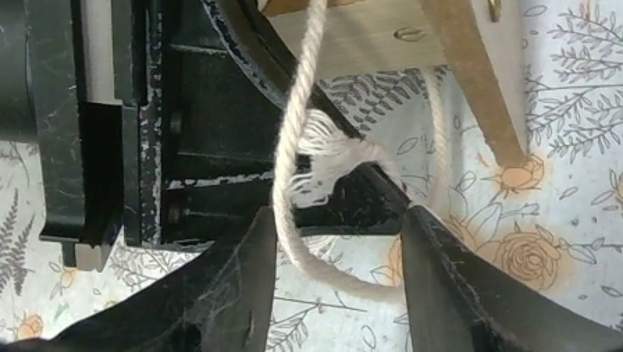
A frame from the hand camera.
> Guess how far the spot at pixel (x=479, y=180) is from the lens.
27.2 cm
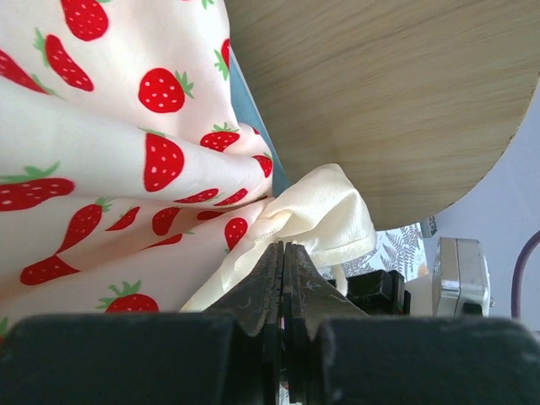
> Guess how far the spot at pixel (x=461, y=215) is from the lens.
62.9 cm
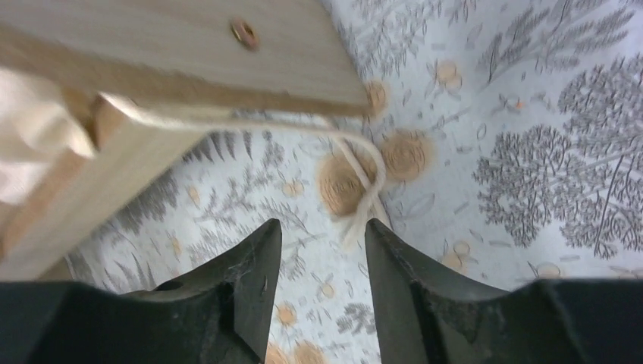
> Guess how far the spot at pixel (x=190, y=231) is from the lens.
30.2 cm
